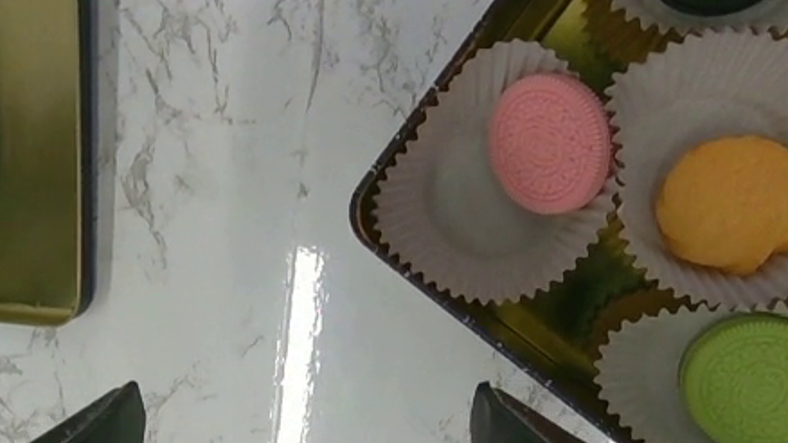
Input: What forward distance along the approach axis separates the fingertips from the gold tin at (515, 341), in cm?
Output: ~5.3 centimetres
Input: Does the gold tin at (515, 341) appear on the right-hand side relative to the gripper? (Y/N)
Output: Y
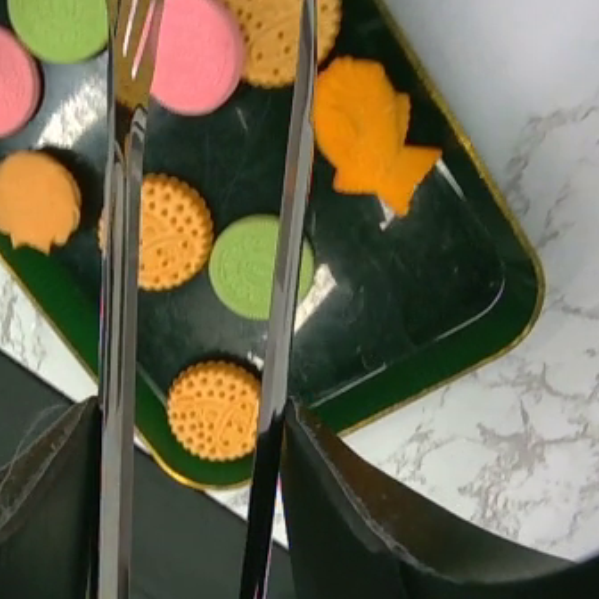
Input: What forward distance along the approach axis separates the fingertips from the pink cookie at (196, 50), in cm?
Output: ~16.2 centimetres
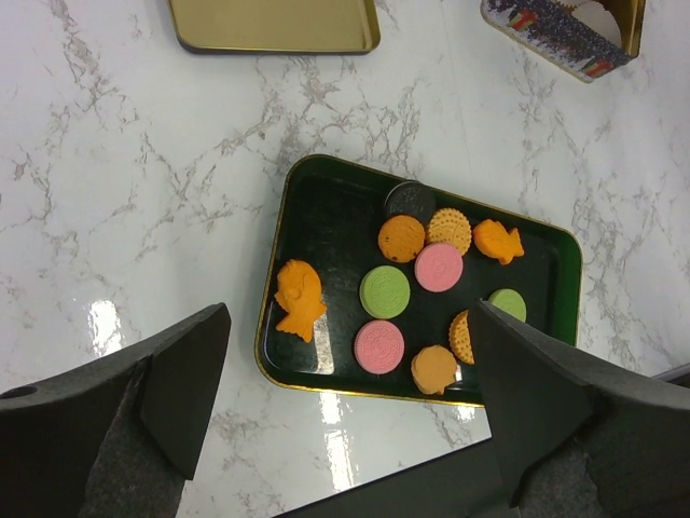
Input: What forward distance along the approach axis separates the fingertips from the open tin at (544, 44), in cm?
Output: ~38.5 centimetres
